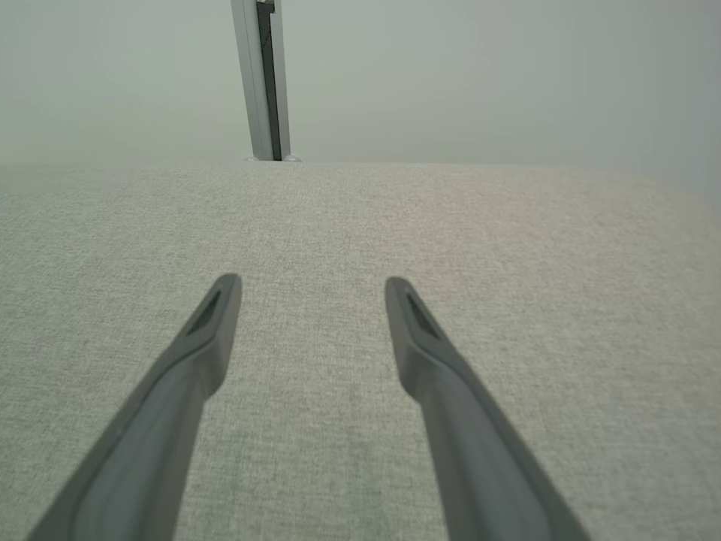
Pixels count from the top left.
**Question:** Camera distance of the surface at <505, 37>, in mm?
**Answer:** about 566 mm

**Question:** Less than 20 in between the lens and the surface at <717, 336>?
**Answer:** yes

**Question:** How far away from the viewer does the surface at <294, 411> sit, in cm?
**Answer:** about 15.5 cm

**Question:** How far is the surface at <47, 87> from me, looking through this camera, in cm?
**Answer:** about 56.5 cm

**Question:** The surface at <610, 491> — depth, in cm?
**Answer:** about 14.2 cm

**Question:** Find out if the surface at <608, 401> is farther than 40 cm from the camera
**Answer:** no

